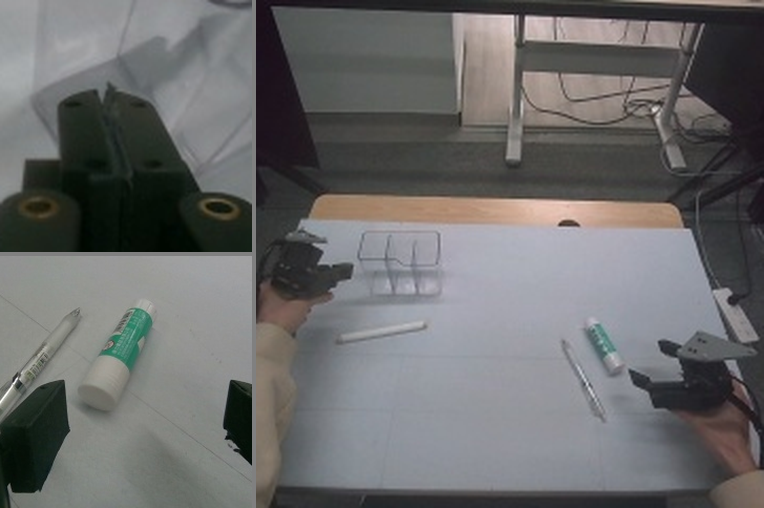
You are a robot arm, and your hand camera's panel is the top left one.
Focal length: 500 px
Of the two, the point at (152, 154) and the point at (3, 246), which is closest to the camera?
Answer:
The point at (3, 246) is nearer.
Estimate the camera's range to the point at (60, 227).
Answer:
Close to 7.4 cm.
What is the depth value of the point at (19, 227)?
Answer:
That's 7.3 cm.
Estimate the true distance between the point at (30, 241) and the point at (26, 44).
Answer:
They're about 14.4 cm apart.
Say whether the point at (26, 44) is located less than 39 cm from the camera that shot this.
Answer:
yes
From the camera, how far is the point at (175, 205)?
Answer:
8.6 cm, roughly.
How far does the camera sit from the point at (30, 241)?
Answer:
I'd estimate 7.0 cm.
